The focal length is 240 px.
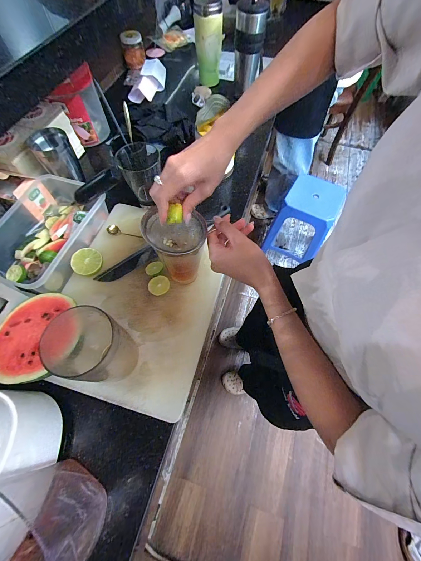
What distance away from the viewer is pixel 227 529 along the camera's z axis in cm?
96.2

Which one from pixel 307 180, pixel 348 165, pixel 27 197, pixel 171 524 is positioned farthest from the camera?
pixel 348 165

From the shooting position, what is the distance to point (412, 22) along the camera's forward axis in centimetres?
22.2

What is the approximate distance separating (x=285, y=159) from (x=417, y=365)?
4.326 ft

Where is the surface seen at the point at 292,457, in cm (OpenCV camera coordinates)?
(36.0, 77.5, 105.1)

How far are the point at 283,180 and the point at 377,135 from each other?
128.7 cm

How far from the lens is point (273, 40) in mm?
1055

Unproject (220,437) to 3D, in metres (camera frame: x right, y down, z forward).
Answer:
(0.044, 0.714, 1.096)

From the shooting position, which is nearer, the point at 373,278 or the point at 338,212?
the point at 373,278

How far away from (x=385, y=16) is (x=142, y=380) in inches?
21.39

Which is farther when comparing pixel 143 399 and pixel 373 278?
pixel 143 399

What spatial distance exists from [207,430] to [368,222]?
1.17 meters

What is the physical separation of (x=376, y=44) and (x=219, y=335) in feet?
3.82

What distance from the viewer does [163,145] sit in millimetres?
676

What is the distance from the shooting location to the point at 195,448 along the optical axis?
107.9 cm

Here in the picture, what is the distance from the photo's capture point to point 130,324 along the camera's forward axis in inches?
17.60

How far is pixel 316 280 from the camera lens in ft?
0.87

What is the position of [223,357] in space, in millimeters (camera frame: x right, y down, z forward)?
(67, 400, 1248)

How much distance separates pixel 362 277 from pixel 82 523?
39.5 cm

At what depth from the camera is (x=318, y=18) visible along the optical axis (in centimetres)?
29.1

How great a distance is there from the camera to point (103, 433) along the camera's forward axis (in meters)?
0.39

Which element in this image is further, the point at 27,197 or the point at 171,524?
the point at 171,524

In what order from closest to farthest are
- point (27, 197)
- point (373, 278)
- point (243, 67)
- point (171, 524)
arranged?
1. point (373, 278)
2. point (27, 197)
3. point (243, 67)
4. point (171, 524)
